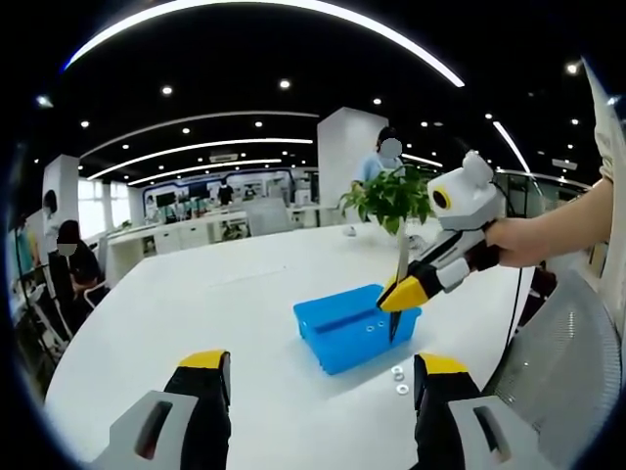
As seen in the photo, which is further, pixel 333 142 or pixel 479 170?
pixel 333 142

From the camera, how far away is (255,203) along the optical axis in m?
1.789

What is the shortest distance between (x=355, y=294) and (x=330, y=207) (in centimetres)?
312.3

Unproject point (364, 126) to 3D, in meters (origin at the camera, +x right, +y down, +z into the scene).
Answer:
(0.690, -2.211, 3.010)

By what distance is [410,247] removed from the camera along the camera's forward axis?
2.602ft

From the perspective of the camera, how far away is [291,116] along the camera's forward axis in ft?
11.576

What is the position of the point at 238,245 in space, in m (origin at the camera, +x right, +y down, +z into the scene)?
(-0.431, -0.051, 0.972)

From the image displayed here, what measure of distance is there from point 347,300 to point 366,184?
1.902ft

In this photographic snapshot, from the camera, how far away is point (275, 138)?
4477 mm

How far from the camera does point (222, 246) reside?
969mm

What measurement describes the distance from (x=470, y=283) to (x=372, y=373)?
0.410 meters

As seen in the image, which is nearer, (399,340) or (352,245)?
(399,340)

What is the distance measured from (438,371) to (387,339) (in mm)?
203

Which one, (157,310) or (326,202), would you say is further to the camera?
(326,202)

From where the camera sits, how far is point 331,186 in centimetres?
356.5

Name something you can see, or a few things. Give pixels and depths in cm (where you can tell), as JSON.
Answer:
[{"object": "tweezers", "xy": [403, 257], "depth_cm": 20.8}, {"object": "table", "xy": [197, 314], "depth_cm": 37.4}, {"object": "blue container", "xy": [342, 339]}]

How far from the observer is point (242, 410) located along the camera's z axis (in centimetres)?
17.7

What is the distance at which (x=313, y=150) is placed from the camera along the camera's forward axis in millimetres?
4965
